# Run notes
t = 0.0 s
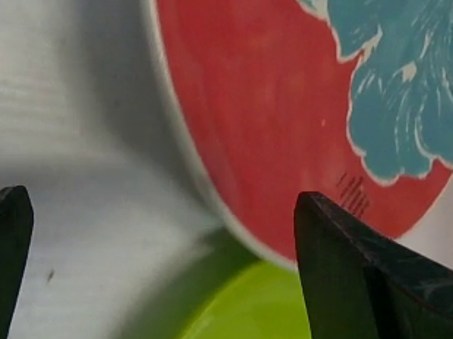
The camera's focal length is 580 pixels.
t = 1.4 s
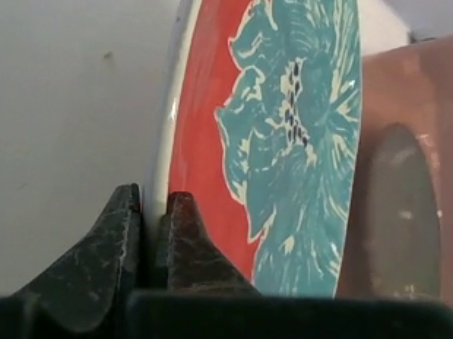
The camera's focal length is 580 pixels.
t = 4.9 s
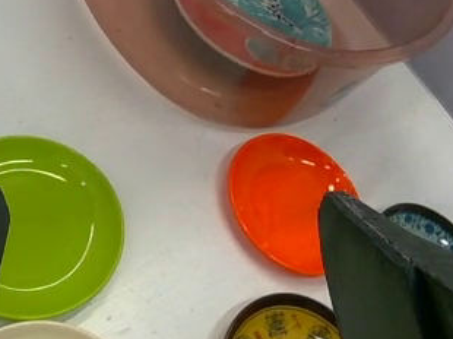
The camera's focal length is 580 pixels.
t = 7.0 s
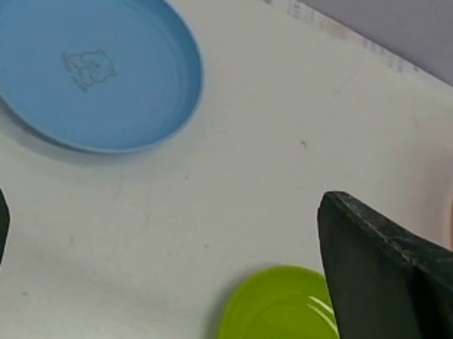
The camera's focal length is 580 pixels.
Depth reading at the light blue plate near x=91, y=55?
0.505 metres
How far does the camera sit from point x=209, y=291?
0.463 metres
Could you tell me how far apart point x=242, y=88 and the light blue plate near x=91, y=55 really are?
0.156 metres
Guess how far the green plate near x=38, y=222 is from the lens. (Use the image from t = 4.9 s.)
0.445 metres
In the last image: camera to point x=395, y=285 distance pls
0.100 metres
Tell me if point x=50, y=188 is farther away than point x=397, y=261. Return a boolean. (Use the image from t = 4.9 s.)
True
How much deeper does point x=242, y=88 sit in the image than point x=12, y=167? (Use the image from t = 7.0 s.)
0.147 metres
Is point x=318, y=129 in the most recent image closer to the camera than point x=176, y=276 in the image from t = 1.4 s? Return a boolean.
False
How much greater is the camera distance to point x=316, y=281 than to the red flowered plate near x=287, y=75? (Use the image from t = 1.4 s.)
0.048 metres
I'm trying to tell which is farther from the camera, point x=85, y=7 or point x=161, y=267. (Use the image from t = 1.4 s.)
Point x=85, y=7
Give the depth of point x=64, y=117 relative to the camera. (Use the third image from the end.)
0.241 metres
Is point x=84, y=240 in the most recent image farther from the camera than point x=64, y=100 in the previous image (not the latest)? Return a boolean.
False
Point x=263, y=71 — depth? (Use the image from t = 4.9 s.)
0.497 metres
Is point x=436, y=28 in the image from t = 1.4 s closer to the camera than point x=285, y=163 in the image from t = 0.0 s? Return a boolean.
False
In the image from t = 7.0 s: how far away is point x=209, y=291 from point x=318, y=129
0.225 metres
